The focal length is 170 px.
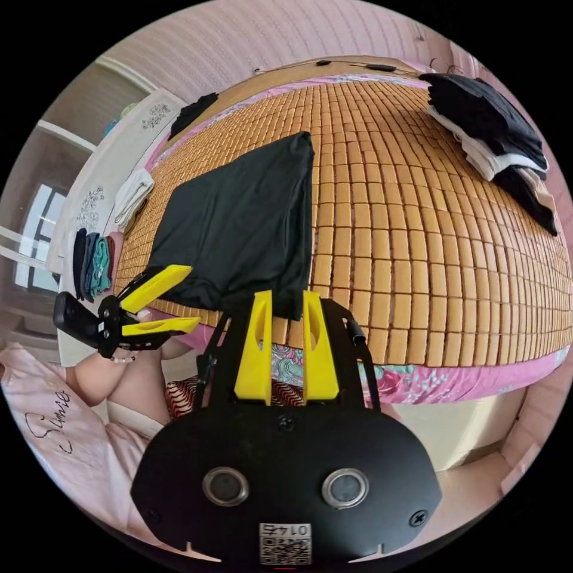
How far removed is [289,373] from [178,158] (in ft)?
3.409

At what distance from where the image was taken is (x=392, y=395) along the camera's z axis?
0.185 m

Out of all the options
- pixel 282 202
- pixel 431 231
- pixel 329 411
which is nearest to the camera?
pixel 329 411

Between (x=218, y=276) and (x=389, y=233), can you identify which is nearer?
(x=389, y=233)

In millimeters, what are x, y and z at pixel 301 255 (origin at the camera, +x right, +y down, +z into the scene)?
(18, -54, 228)

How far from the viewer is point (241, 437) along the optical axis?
0.040 meters

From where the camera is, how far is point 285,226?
234mm

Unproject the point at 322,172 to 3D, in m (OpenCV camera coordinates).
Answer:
(0.061, -0.219, 0.254)

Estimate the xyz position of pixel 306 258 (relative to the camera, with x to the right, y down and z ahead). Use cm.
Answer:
(2.4, -5.0, 22.9)

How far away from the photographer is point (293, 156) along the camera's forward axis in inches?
10.06

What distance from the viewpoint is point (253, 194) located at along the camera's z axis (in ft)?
0.928

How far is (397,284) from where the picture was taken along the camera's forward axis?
0.628 feet

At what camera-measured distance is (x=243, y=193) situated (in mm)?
295

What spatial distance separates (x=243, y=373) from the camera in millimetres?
66

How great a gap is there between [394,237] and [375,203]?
0.063 metres

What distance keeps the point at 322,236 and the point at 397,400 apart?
0.269 metres

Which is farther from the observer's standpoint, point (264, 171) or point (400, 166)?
point (264, 171)

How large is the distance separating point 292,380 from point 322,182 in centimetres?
32.7

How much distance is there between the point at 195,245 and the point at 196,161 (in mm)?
458

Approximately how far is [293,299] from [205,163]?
1.932 feet

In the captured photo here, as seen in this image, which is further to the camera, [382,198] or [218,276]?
[218,276]

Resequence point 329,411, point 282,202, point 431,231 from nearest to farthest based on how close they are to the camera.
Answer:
point 329,411
point 431,231
point 282,202

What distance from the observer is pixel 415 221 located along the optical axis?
0.189 m
